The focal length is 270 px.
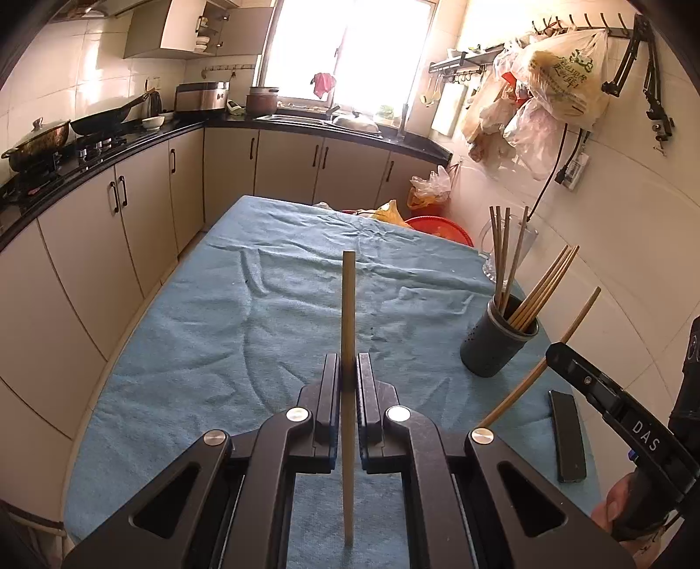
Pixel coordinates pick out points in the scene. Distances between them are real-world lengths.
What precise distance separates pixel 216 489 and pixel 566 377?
0.613 ft

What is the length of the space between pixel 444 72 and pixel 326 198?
3.942ft

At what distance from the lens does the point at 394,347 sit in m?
0.348

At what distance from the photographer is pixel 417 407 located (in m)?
0.285

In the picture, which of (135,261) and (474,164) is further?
(474,164)

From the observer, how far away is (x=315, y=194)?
1498 millimetres

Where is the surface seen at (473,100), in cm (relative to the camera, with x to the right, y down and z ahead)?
(59.7, -90.8, 93.3)

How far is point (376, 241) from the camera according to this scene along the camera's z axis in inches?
21.57

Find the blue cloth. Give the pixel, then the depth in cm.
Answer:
[218,328], 30.1 cm

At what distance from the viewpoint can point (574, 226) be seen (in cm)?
49.6

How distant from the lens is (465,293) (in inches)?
19.05

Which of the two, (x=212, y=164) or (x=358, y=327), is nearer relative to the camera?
(x=358, y=327)

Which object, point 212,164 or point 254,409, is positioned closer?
point 254,409

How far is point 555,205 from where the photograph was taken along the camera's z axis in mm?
565

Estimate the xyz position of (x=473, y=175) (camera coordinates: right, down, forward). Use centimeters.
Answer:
(57.6, -53.1, 105.9)

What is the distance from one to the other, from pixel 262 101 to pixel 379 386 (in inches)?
74.88

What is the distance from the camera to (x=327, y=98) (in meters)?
1.560

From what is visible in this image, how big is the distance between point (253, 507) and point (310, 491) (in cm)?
20.1
